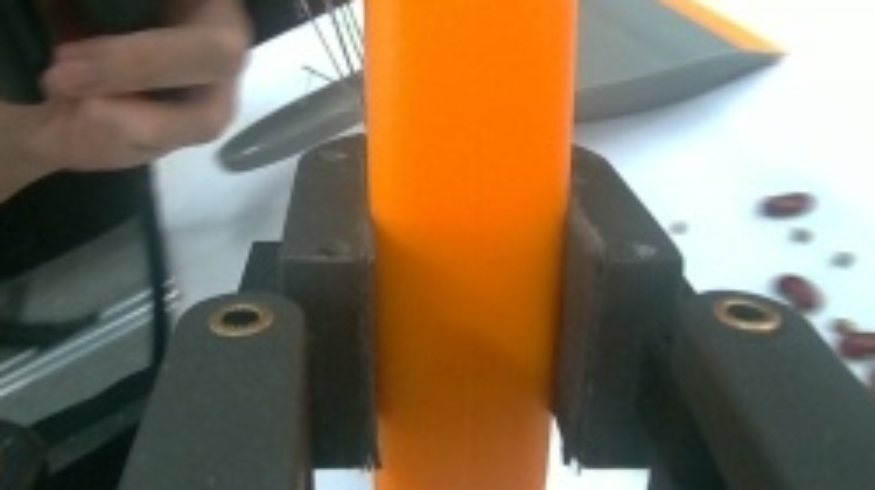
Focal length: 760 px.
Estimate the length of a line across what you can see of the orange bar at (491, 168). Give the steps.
Actual span ~ 2.2 cm
Edge pixels: (372, 168), (568, 168)
Span in the image = 568 - 372 = 196 px
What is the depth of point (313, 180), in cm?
9.8
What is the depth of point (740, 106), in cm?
33.1
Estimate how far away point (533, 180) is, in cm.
8.3
